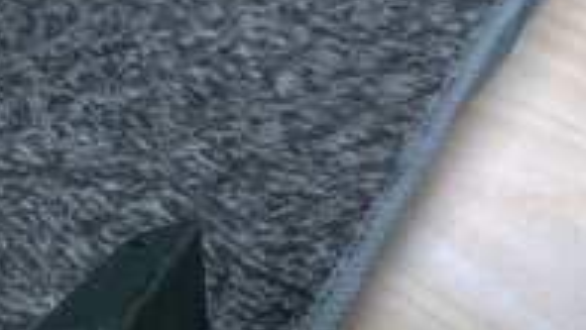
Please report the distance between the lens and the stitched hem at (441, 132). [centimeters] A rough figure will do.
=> 13 centimeters
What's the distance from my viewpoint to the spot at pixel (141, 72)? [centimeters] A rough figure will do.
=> 14 centimeters
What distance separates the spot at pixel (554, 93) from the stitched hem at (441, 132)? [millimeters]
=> 35 millimeters
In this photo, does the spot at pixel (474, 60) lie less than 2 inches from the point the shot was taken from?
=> no
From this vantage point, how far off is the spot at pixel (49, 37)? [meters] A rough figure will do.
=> 0.16 meters
